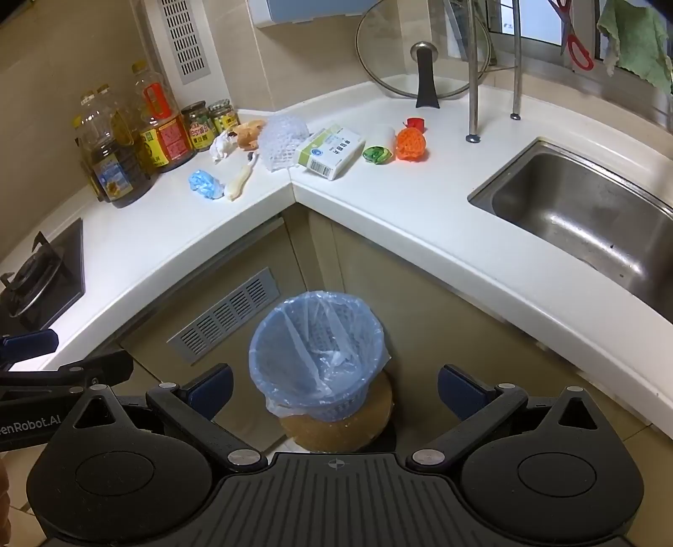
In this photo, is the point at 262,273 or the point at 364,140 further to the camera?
the point at 262,273

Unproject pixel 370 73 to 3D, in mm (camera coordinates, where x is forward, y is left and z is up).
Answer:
(664, -95, 564)

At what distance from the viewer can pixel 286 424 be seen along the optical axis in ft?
2.144

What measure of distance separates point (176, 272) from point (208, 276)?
6.9 cm

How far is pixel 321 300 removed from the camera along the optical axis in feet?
2.046

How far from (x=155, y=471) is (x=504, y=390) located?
96 mm

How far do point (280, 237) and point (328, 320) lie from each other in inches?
8.02

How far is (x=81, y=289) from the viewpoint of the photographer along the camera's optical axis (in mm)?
391

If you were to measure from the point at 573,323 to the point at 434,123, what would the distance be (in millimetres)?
516

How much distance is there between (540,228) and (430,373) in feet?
1.348

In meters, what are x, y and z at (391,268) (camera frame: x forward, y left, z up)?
(0.444, -0.083, 0.035)

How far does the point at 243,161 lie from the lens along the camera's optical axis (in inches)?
22.67

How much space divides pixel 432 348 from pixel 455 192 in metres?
0.241

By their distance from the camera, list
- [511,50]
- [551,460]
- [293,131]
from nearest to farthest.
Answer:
[551,460] → [293,131] → [511,50]

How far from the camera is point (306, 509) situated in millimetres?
43

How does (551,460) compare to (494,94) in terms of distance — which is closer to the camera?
(551,460)

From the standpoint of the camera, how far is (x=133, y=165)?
21.33 inches

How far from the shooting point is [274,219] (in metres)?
0.509

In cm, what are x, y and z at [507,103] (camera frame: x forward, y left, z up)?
(59.5, -43.5, 47.4)

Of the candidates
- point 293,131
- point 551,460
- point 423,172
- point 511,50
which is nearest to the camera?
point 551,460

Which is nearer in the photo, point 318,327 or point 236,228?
point 236,228

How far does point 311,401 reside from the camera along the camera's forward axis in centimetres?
49.3

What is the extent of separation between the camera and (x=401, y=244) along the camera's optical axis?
36.1 centimetres
